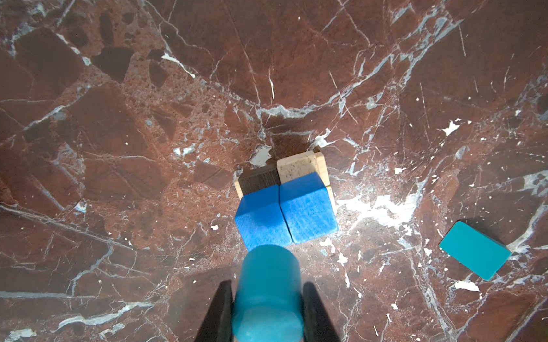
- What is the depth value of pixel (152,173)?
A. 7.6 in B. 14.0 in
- A.
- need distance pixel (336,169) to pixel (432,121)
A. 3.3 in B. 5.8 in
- A.
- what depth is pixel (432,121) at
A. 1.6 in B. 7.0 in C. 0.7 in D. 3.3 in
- B.
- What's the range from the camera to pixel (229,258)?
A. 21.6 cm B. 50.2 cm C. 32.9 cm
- A.
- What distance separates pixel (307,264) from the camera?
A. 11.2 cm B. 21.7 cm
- B.
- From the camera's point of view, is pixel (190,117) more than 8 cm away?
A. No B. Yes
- B.
